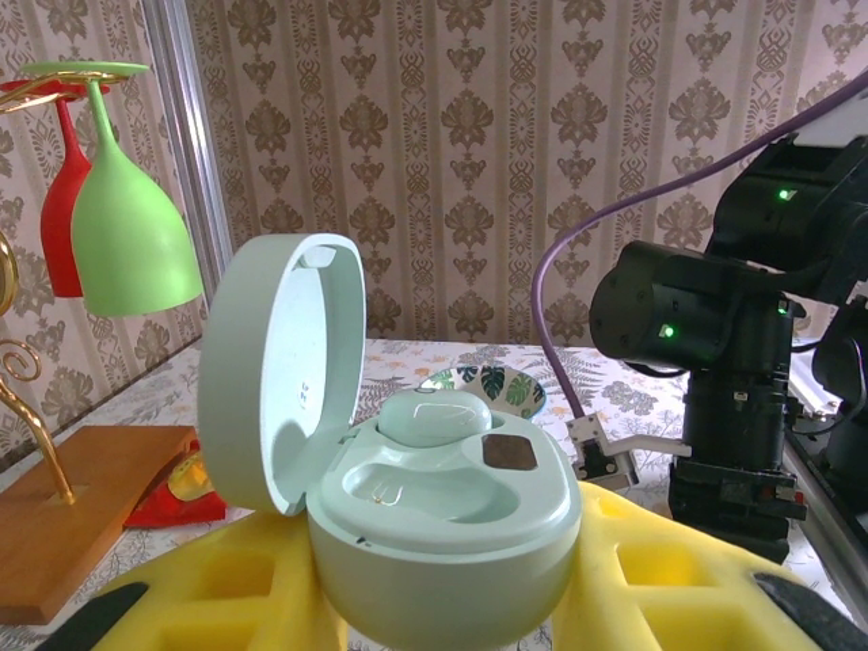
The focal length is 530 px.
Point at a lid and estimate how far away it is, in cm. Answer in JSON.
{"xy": [278, 373], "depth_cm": 8.5}
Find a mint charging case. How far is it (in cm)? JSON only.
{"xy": [440, 509], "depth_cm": 7.1}
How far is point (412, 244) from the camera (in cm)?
76.4
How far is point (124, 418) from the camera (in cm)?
58.9
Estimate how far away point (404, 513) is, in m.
0.07
